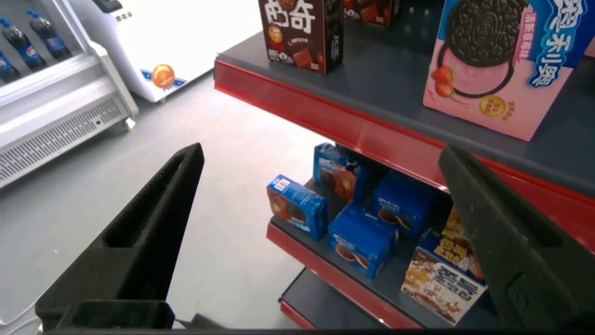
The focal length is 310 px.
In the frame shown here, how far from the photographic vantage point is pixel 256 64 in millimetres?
391

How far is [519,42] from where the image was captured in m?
0.221

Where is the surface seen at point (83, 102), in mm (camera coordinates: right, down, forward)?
(-1173, -367, 1598)

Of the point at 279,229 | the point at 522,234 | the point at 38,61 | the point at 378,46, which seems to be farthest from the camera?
the point at 38,61

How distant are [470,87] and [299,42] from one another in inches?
7.58

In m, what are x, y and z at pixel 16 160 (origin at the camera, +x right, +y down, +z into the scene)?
(-1.425, -0.054, 1.479)

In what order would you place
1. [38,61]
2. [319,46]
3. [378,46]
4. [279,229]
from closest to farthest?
[319,46] < [378,46] < [279,229] < [38,61]

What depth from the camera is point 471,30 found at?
0.237m

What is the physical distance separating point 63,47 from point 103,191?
2.744 feet

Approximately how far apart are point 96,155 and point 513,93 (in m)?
1.980

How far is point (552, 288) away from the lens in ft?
0.224

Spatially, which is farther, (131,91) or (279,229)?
(131,91)

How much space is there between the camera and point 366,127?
0.316 metres

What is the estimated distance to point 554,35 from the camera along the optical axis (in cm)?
20.6

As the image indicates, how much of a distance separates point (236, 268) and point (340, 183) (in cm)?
68.3

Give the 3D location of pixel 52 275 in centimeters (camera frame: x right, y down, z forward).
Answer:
(-103.8, 43.5, 123.5)

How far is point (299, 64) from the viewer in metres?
0.376

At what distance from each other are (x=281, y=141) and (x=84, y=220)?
1.020 metres

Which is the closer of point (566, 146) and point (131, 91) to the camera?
point (566, 146)

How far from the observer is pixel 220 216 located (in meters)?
1.344

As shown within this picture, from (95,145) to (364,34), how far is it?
1867 mm

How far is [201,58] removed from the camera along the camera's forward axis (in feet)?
6.911

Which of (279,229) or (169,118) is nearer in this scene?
(279,229)
